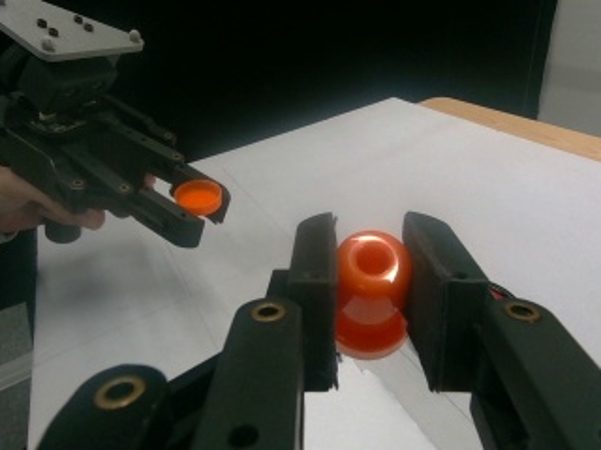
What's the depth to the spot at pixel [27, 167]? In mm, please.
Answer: 231 millimeters
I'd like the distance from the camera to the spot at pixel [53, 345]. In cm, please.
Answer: 29.3 centimeters
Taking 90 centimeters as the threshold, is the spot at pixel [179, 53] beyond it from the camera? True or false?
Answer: false
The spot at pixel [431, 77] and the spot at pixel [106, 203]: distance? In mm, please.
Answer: 1003 millimeters
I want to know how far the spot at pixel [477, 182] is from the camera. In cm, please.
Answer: 38.0 centimeters
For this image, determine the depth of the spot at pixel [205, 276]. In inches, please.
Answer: 13.0 inches
